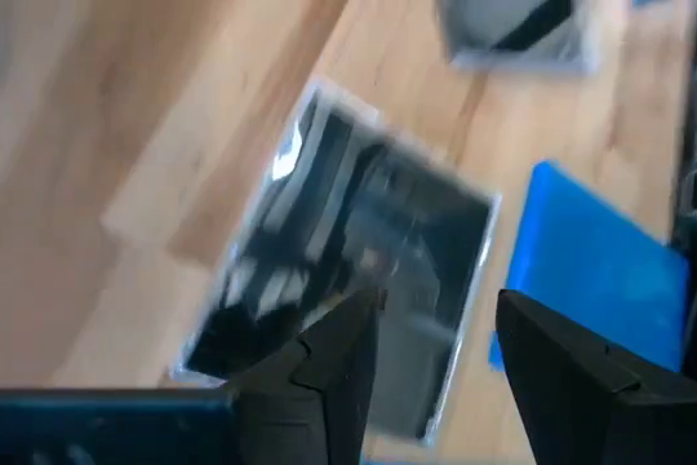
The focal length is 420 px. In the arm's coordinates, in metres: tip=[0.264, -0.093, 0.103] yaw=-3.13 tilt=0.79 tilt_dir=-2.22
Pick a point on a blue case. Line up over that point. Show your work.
Blue case: at (599, 279)
Where the gripper would land: (308, 324)
Gap right in the picture ≈ 0.204 m
Gap up in the picture ≈ 0.036 m
Picture right, in the arm's axes = (cos(yaw), sin(yaw)) = (cos(-3.13), sin(-3.13)) = (-1.000, -0.012)
Picture up, in the arm's axes = (-sin(yaw), cos(yaw)) = (0.012, -1.000)
Move = gap right * picture right + gap up * picture up = 0.204 * (-1.000, -0.012) + 0.036 * (0.012, -1.000) = (-0.204, -0.038) m
New position = tip + move = (0.264, -0.093) + (-0.204, -0.038) = (0.060, -0.131) m
Distance to move = sqrt((-0.204)^2 + (-0.038)^2) = 0.208 m
Lined up before the move (within 0.02 m)? 0.208 >= 0.02, so no
